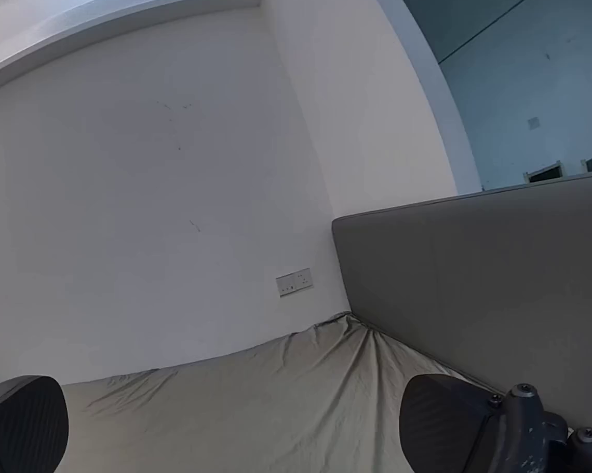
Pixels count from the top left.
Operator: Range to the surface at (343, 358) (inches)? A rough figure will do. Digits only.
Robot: 42
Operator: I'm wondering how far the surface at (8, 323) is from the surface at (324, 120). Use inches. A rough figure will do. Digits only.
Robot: 79
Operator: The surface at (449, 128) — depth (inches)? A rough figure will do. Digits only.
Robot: 28
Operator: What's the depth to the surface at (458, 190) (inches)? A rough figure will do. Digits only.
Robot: 28
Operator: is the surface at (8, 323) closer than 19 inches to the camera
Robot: No
